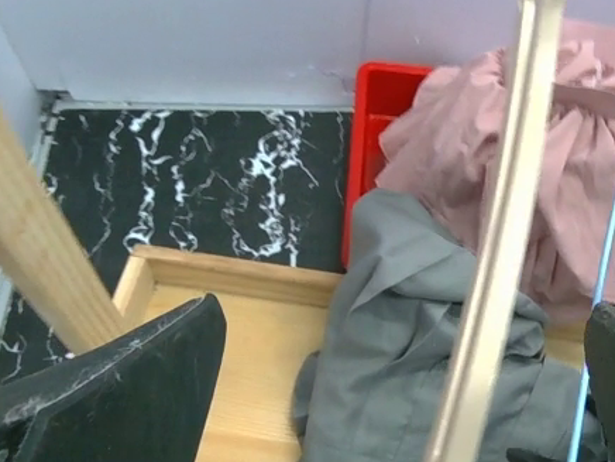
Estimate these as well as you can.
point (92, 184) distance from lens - 28.8 inches.
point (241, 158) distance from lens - 29.6 inches.
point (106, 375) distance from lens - 4.0 inches.
